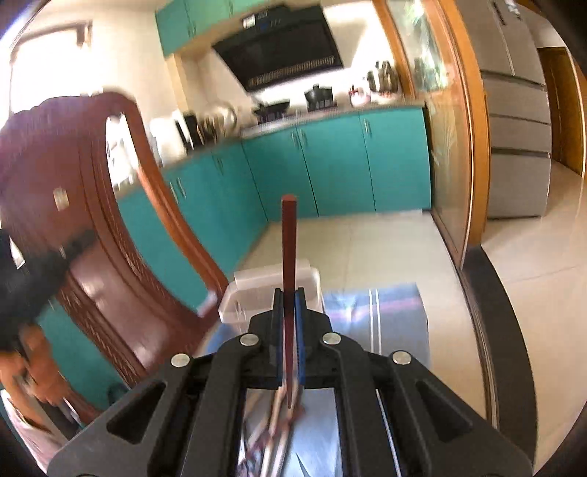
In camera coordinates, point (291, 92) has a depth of 158.1 centimeters.
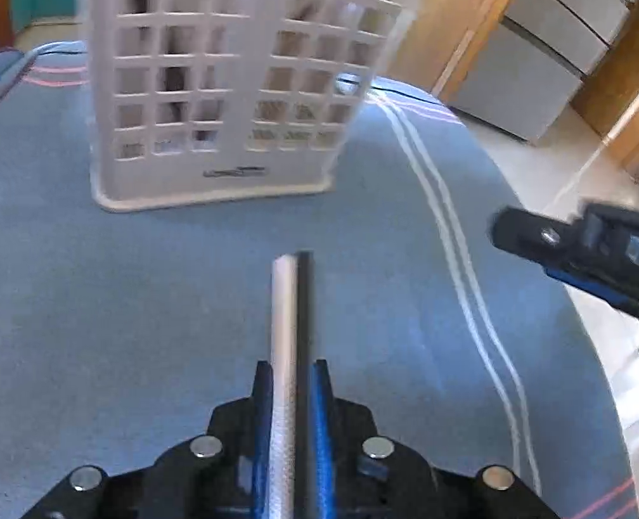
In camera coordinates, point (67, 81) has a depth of 18.7 centimeters.
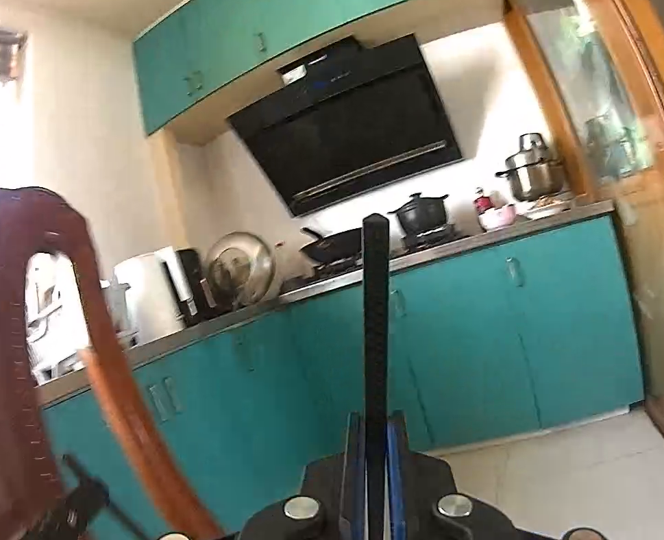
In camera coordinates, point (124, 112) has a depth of 181.6 centimeters.
